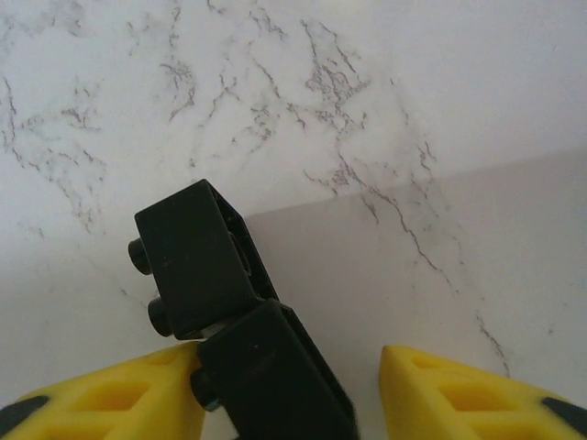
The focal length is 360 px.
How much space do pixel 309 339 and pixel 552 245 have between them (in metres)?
0.072

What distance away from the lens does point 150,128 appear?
129mm

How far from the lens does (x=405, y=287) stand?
0.332 ft

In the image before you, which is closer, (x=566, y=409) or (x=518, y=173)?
(x=566, y=409)

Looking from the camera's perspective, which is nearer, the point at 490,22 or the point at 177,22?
the point at 490,22

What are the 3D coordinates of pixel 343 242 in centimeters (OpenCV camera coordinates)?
(1.5, 0.6, 10.7)

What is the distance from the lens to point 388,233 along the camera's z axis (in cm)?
10.6

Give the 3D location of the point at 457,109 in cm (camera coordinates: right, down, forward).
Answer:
(5.2, -3.6, 11.4)

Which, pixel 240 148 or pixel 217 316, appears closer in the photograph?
pixel 217 316

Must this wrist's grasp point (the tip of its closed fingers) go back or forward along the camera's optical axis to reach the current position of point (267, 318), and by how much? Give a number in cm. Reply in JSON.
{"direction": "back", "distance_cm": 2.0}

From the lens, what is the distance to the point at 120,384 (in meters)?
0.071

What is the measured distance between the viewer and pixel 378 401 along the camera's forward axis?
94mm

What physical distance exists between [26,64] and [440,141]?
0.538ft

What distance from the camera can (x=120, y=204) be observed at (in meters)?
0.122

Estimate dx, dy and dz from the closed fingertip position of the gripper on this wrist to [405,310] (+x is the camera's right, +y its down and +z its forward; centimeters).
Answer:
(3.0, -1.2, 0.6)

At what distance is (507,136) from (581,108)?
24mm

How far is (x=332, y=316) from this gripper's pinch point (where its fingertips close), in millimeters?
17

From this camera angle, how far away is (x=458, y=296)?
98 millimetres

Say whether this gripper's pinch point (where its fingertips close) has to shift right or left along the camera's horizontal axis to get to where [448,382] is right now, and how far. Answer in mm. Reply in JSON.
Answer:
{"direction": "right", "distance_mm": 30}

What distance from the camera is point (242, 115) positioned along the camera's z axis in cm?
12.5

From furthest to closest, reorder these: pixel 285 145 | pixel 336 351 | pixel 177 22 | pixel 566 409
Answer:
1. pixel 177 22
2. pixel 285 145
3. pixel 336 351
4. pixel 566 409

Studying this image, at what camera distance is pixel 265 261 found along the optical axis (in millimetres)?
109

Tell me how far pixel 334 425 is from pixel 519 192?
0.083 meters

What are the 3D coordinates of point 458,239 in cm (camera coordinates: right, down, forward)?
(4.7, 0.5, 10.3)

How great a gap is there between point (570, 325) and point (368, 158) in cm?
7.1

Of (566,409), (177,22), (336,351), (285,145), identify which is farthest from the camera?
(177,22)

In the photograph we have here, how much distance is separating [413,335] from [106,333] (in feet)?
0.296
